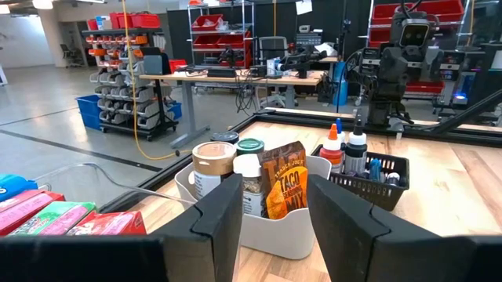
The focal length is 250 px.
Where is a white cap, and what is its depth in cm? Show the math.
Location: (246, 165)
Opposite edges: (233, 167), (259, 164)
Span in the image = sqrt((259 - 233)^2 + (167 - 164)^2) = 26 px
Actual span: about 3.1 cm
Depth = focal length * actual span / span in the image = 250 * 3.1 / 26 = 29.8 cm
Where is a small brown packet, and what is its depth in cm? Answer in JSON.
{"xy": [283, 160], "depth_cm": 31.0}
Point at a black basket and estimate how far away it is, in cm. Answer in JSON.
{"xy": [379, 193], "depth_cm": 37.1}
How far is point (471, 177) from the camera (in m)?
0.47
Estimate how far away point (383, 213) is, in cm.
6.9
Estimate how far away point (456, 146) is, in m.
0.61
